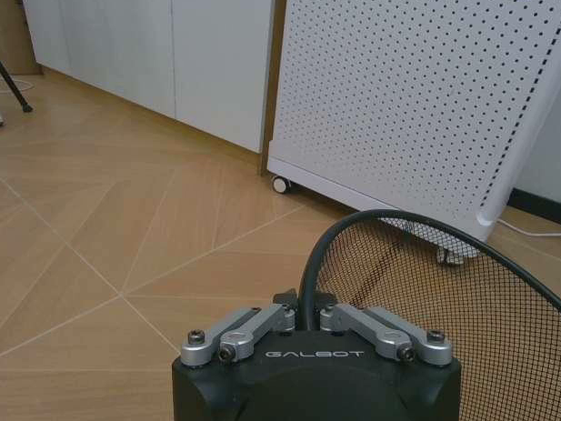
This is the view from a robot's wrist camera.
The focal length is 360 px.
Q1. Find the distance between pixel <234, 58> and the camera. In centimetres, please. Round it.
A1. The z-distance from the camera to pixel <234, 58> is 98 centimetres.

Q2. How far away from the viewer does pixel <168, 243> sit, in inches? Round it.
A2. Seen from the camera, pixel <168, 243> lies at a depth of 29 inches.

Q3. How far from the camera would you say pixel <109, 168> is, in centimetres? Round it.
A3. The range from the camera to pixel <109, 168> is 102 centimetres.

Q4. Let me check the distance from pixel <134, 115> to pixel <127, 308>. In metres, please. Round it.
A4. The estimated distance from pixel <127, 308> to pixel <134, 115> is 1.13 metres.

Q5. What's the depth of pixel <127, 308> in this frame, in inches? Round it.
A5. Pixel <127, 308> appears at a camera distance of 22 inches.

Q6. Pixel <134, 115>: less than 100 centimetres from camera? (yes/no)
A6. no

